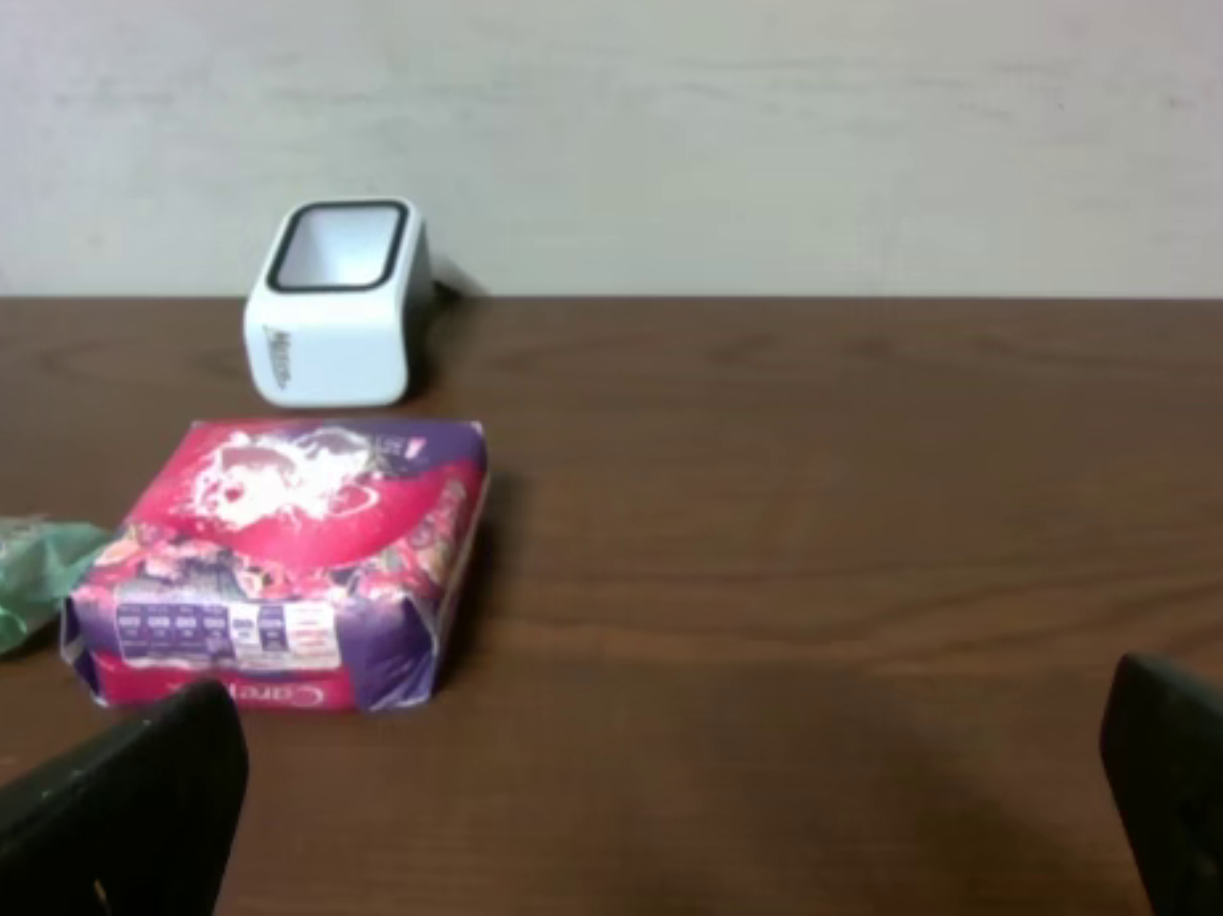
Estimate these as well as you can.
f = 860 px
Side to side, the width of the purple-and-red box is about 12cm.
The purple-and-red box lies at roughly 28cm from the camera.
